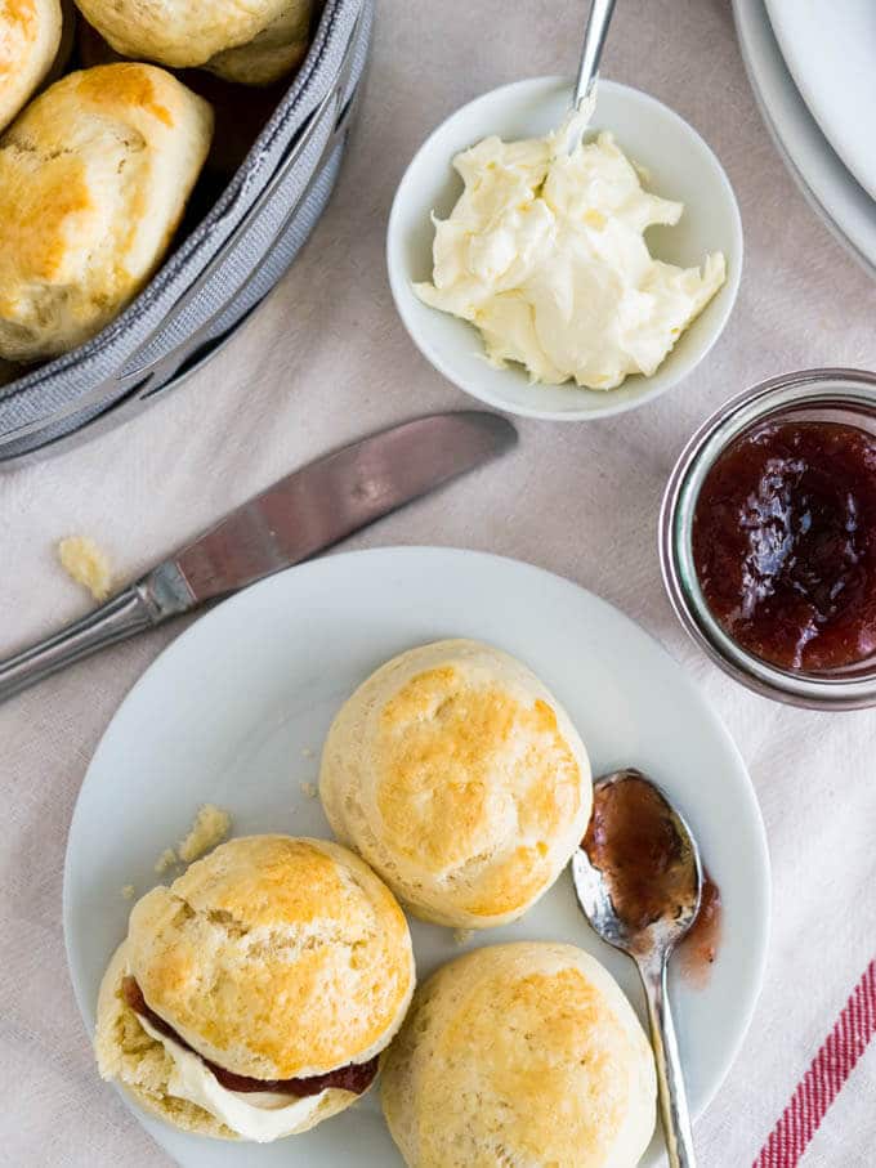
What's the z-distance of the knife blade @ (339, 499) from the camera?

0.479 metres

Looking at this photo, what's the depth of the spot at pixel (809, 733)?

0.488 metres

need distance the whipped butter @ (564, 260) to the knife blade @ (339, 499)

0.084 metres

